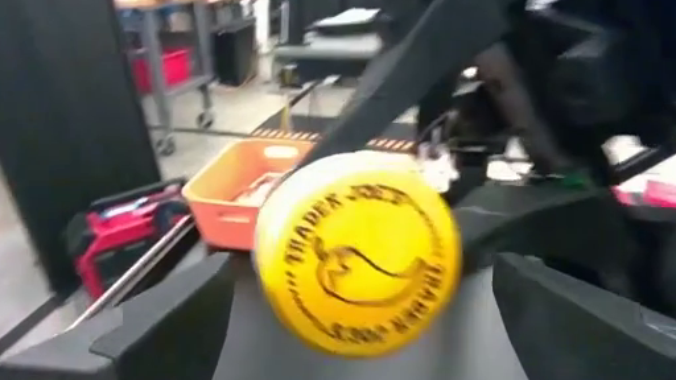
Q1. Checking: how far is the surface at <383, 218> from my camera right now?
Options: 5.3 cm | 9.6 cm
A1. 9.6 cm

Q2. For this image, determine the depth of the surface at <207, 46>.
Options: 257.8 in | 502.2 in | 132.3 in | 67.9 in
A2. 132.3 in

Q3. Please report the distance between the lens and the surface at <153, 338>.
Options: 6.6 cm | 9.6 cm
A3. 6.6 cm

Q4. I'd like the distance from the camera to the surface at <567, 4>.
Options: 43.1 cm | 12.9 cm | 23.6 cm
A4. 12.9 cm

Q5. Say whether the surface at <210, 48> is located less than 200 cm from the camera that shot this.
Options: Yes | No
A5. No

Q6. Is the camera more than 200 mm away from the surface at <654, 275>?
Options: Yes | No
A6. No

